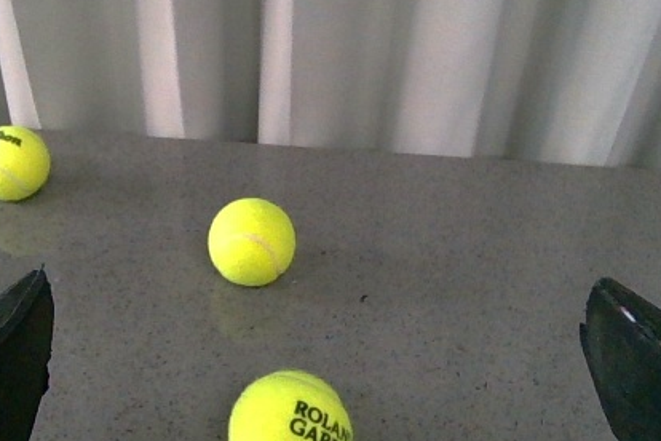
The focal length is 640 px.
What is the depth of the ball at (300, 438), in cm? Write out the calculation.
Actual span ≈ 6.5 cm
Endpoints: (229, 438), (352, 438)
Span in the image = 352 - 229 = 123 px
Depth = focal length × actual span / span in the image = 640 × 6.5 / 123 = 33.8 cm
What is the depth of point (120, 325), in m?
0.46
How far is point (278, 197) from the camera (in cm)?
61.1
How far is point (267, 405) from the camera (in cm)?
32.8
